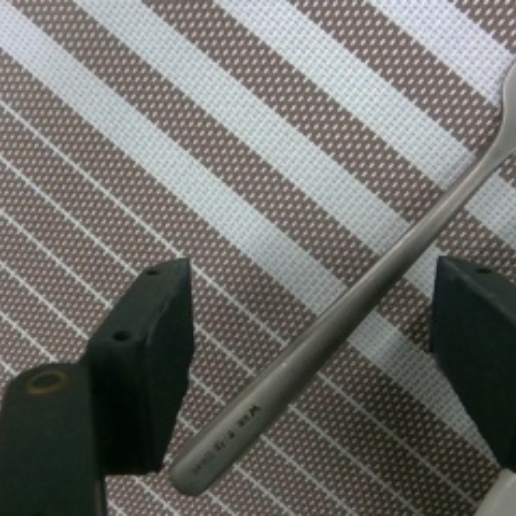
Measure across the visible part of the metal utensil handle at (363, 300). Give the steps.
Real span ≈ 12.2 cm
Opposite edges: (177, 487), (489, 175)
Span in the image = √((489 − 177)² + (487 − 175)²) = 441 px
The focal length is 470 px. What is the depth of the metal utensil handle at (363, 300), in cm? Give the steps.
Depth = focal length × real span / span in the image = 470 × 12.2 / 441 = 13.0 cm
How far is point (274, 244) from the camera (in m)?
0.128
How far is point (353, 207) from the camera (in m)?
0.124
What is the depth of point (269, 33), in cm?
12.1
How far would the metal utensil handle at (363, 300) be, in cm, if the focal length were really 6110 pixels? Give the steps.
Depth = focal length × real span / span in the image = 6110 × 12.2 / 441 = 169.0 cm
